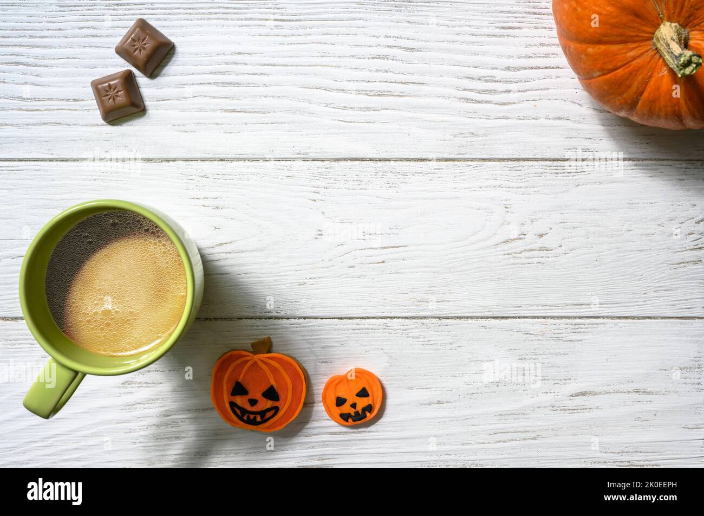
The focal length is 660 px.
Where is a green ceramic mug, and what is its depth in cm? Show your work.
Pixel: (51, 335)
Edge pixels: (24, 405), (157, 212)
Span in the image = √((157 − 24)² + (405 − 212)²) = 234 px
Actual span ≈ 11.9 cm
Depth = focal length × actual span ÷ span in the image = 660 × 11.9 ÷ 234 = 33.6 cm
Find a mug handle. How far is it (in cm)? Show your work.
Pixel: (52, 389)
Edge pixels: (31, 412), (70, 369)
Span in the image = √((70 − 31)² + (412 − 369)²) = 58 px
Actual span ≈ 2.9 cm
Depth = focal length × actual span ÷ span in the image = 660 × 2.9 ÷ 58 = 33.0 cm
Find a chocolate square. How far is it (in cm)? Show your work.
Pixel: (143, 46)
Edge pixels: (123, 37), (164, 57)
Span in the image = √((164 − 123)² + (57 − 37)²) = 46 px
Actual span ≈ 2.7 cm
Depth = focal length × actual span ÷ span in the image = 660 × 2.7 ÷ 46 = 38.7 cm
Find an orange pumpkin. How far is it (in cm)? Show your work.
Pixel: (258, 387)
Edge pixels: (212, 380), (305, 396)
Span in the image = √((305 − 212)² + (396 − 380)²) = 94 px
Actual span ≈ 5.7 cm
Depth = focal length × actual span ÷ span in the image = 660 × 5.7 ÷ 94 = 40.0 cm
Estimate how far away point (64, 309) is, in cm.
34.8
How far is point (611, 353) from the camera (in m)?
0.401
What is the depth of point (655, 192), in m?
0.396
